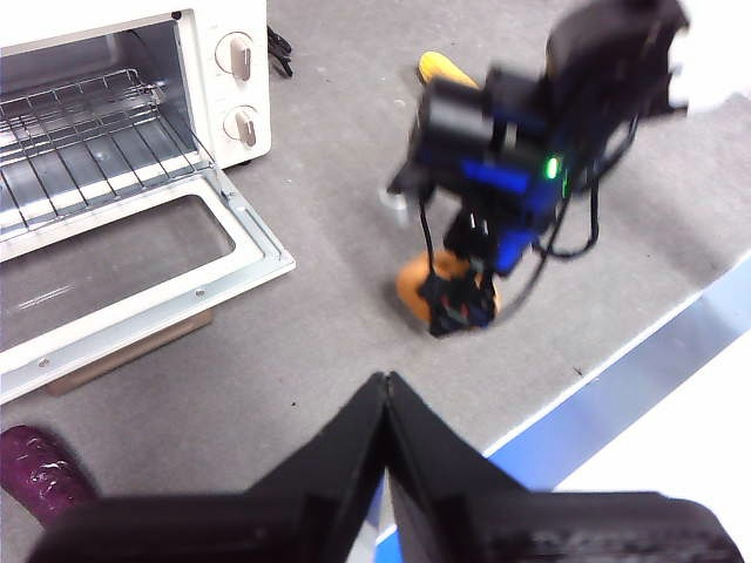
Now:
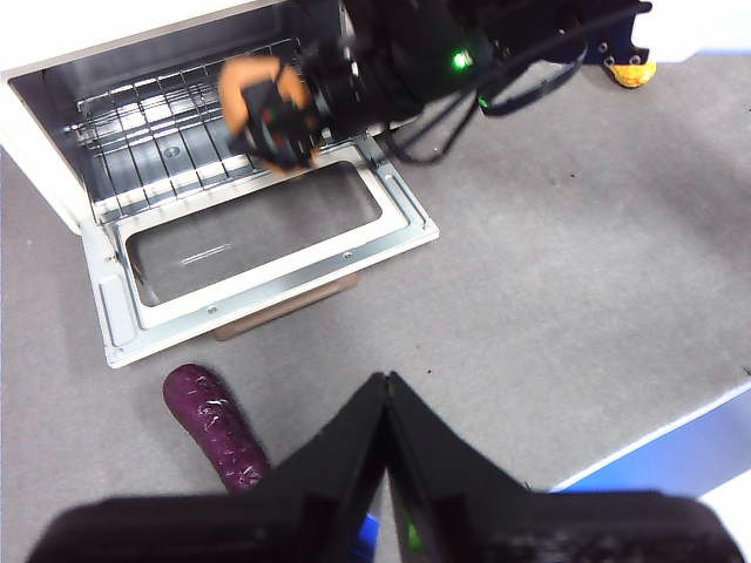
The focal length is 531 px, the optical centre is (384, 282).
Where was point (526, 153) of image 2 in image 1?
[376, 183]
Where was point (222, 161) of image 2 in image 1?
[50, 198]
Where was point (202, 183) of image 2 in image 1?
[27, 224]
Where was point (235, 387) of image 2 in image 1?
[76, 446]
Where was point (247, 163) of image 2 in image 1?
[79, 200]
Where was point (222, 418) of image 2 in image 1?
[61, 482]
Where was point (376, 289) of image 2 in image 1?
[234, 324]
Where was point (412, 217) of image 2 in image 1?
[267, 249]
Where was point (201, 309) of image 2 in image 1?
[31, 362]
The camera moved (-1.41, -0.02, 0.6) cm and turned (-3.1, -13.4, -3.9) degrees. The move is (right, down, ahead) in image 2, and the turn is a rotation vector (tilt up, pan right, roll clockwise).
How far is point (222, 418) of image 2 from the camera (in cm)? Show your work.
Same point in image 1: (61, 482)
Lens distortion: small
With the camera's turn undone = (61, 482) rotated by (3.1, 13.4, 3.9) degrees = (206, 415)
Parallax in x = 206 - 222 = -16 px
Pixels from centre = 206 - 384 = -178 px
Depth = (focal length · move right - pixels from centre · move ahead) / parallax = (531 · (-1.41) - (-178) · 0.6) / (-16) = (-748.71 - (-106.8)) / (-16) = -641.91 / (-16) = 40.1 cm
